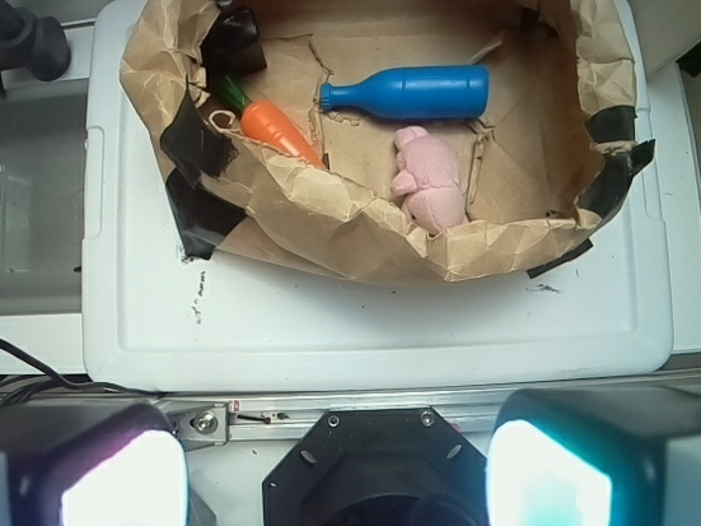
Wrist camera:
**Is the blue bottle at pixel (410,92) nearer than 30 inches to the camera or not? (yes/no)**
yes

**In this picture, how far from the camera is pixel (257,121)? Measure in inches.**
10.9

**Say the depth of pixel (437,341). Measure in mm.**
291

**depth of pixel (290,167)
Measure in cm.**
18.7

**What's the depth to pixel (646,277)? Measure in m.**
0.299

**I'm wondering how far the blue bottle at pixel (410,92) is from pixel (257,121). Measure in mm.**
103

